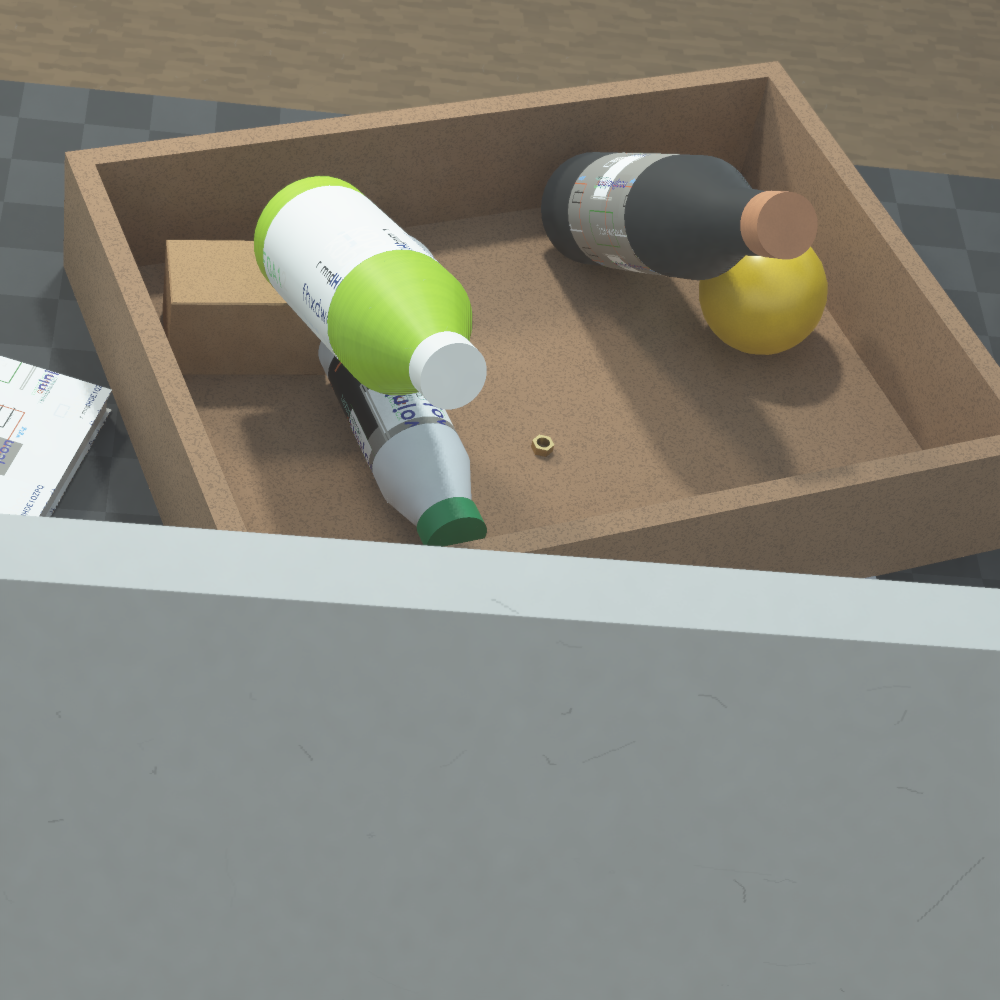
From the camera, how far is the box seen at 231,314 (centimeters)? Answer in JSON. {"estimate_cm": 110.9}
Depth ordering question: the ball seen at 765,302 in front of the bottle seen at 370,292 relative to the camera? Answer in JSON. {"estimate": false}
Give me the difference in range between the spot at 962,108 and the spot at 511,526, the first being farther. Give it in centimeters. Answer in JSON. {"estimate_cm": 135.7}
What is the true 3D distance from the spot at 511,526 to the bottle seen at 370,292 (centimeters)? Answer in JSON. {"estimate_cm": 16.8}
Has the spot at 593,136 got more than 250 centimetres of space between it and the camera? Answer in JSON. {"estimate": false}
Looking at this photo, what's the depth of the spot at 363,398 (centimeters)? Answer in JSON. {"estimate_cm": 109.2}
Could you estimate how far the spot at 259,576 is from the camera (centimeters)? Answer in JSON. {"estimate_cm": 53.9}
